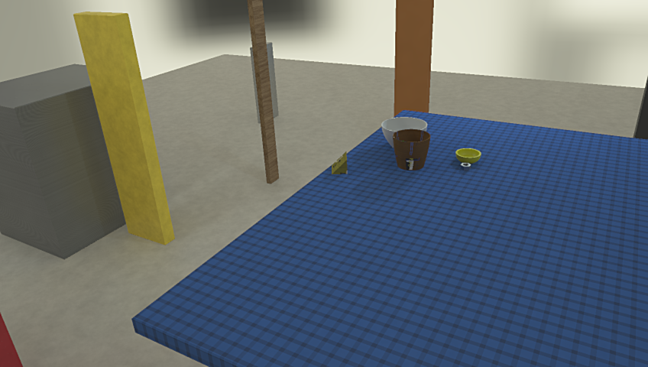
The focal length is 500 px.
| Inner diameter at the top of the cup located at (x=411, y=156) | 3 inches |
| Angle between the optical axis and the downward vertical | 64° |
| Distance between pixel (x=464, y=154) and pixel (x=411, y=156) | 6 inches |
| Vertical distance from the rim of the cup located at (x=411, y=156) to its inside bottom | 3 inches |
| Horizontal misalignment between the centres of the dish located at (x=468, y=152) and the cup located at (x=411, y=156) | 5 inches |
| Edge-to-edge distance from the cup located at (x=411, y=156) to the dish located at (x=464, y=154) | 3 inches |
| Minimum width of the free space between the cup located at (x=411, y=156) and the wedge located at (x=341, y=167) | 4 inches |
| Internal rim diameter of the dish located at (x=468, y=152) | 2 inches |
